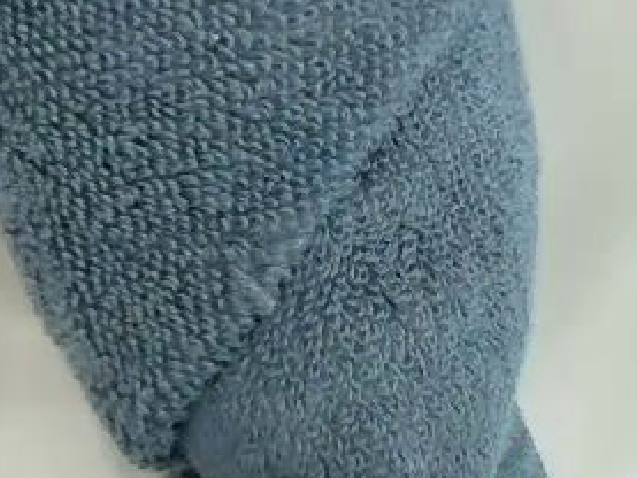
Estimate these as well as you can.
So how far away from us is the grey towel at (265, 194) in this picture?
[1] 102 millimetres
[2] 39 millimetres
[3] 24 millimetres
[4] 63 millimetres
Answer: 1
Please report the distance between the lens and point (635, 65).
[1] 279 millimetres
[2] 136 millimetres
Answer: 1
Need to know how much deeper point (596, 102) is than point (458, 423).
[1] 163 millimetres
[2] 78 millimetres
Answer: 1
